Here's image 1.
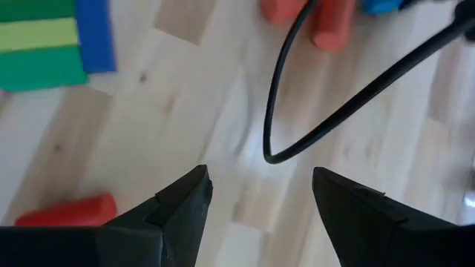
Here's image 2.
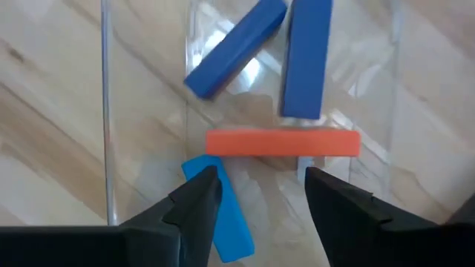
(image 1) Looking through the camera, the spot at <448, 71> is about 28.5 centimeters away.
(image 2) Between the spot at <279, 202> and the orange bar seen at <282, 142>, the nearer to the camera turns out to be the orange bar seen at <282, 142>.
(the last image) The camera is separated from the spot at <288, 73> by 15.1 centimeters.
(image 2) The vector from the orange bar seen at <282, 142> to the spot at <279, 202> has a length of 6.3 centimeters.
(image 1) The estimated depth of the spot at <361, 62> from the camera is 26.4 centimeters.
